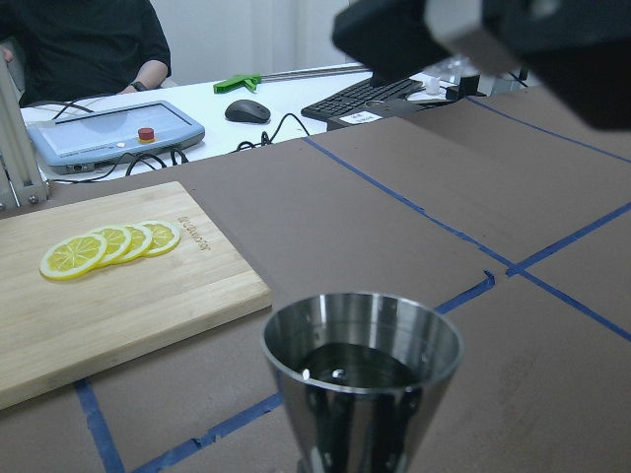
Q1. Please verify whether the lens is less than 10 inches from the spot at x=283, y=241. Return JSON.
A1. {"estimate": false}

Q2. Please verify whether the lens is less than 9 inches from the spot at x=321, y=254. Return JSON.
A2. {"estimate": false}

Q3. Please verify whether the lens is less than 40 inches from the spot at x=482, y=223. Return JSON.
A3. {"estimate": true}

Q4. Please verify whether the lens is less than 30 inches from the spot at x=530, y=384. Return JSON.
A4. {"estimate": true}

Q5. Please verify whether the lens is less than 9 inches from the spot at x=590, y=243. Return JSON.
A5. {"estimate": false}

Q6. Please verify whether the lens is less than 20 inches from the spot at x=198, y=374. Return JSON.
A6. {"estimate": true}

